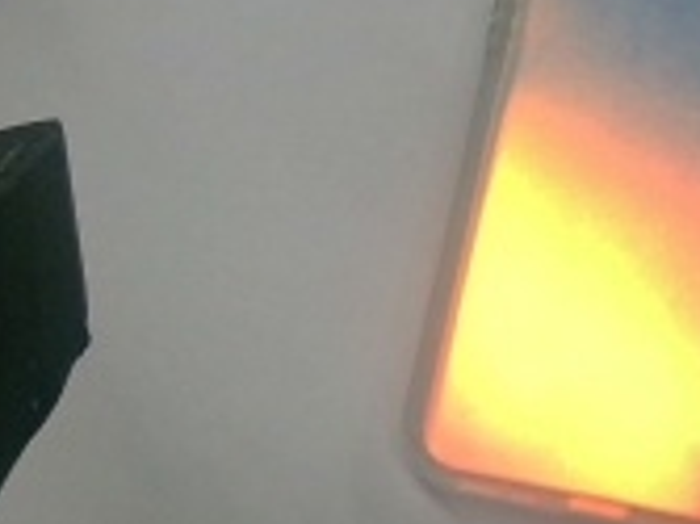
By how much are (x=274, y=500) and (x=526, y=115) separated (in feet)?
0.32

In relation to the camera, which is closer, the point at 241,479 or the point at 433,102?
the point at 241,479

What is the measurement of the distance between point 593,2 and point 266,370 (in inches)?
4.39

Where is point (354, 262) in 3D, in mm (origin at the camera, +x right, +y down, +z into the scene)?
(1, 0, 195)

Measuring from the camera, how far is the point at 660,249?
178 mm

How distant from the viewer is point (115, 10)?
0.24 metres

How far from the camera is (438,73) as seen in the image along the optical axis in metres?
0.21

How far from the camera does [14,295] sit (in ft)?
0.27

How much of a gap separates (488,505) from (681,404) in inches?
1.56

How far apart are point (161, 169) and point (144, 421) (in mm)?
60

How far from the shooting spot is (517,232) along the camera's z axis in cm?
18.8

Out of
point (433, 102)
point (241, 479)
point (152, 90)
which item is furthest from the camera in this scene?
point (152, 90)

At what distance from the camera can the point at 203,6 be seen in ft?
0.77

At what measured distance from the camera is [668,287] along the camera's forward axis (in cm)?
17.5

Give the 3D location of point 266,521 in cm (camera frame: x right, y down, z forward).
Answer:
(-1.6, 4.9, 17.8)

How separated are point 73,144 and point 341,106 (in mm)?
69

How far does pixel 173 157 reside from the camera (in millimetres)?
219

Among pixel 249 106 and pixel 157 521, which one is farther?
pixel 249 106

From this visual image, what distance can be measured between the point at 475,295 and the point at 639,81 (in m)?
0.06

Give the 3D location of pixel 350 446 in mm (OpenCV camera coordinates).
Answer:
(0, 35, 179)

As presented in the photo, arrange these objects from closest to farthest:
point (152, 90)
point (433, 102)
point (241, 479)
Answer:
point (241, 479), point (433, 102), point (152, 90)

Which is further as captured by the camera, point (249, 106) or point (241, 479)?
point (249, 106)

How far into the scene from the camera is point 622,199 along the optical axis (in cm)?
18.5
